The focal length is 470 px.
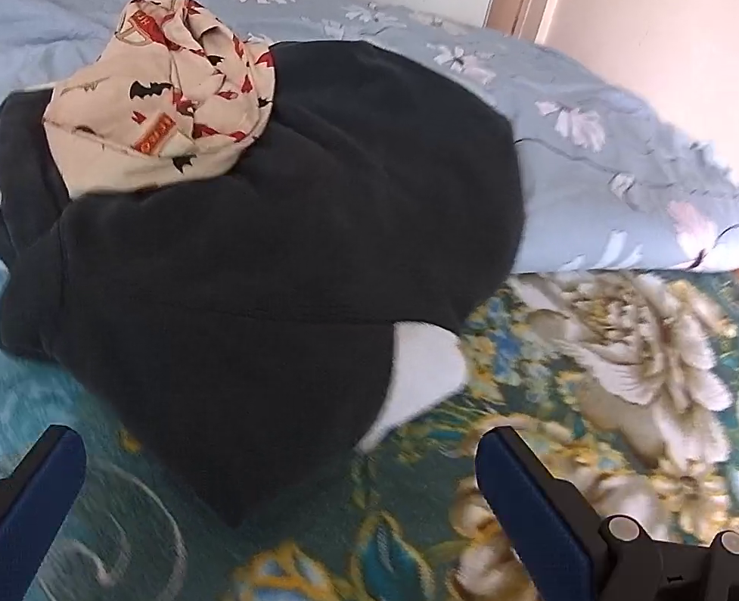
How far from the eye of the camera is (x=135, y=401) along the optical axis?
208 millimetres

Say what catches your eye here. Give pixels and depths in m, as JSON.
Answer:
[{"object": "dark sweatshirt", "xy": [280, 260], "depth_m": 0.268}, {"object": "patterned shirt", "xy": [171, 94], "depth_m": 0.319}]

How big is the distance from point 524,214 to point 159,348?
0.300 metres

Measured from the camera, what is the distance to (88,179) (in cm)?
25.7

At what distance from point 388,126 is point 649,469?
341mm

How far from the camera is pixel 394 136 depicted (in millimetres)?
369

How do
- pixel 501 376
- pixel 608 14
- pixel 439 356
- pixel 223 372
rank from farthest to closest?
pixel 608 14, pixel 501 376, pixel 439 356, pixel 223 372

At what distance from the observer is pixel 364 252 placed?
283 millimetres

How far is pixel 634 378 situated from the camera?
34.8 cm

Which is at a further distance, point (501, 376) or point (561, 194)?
point (561, 194)

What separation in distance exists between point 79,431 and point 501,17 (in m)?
3.660

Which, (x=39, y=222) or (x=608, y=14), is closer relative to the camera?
(x=39, y=222)

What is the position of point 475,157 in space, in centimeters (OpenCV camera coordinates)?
(9.2, -11.8, 37.4)

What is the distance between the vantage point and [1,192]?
24.6 centimetres

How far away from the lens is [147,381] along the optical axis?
21.3 centimetres

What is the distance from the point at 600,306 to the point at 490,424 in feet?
0.640

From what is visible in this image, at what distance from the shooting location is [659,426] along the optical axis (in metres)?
0.317

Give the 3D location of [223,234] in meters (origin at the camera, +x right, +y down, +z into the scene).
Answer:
(-0.088, -0.040, 0.270)
